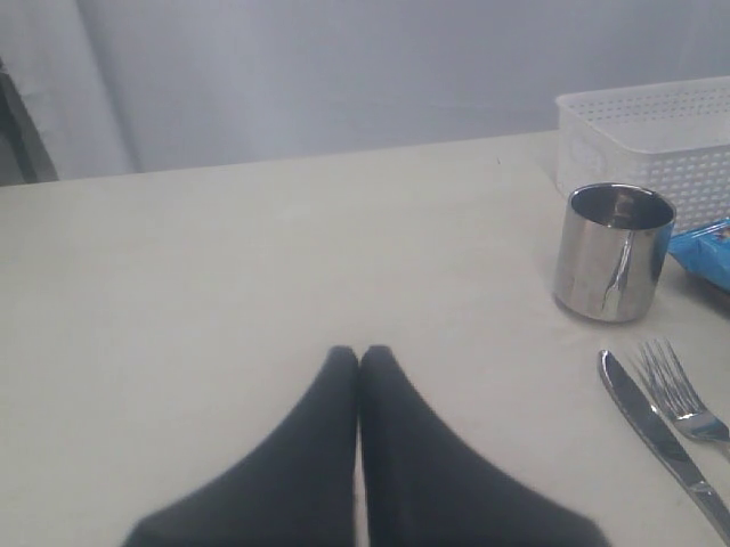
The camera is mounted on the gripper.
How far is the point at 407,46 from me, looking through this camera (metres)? 0.734
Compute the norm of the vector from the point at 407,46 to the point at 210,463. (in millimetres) 580
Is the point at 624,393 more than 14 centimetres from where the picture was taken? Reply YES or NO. YES
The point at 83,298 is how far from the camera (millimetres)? 477
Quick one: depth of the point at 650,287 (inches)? 15.2
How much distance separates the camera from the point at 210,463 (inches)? 13.0
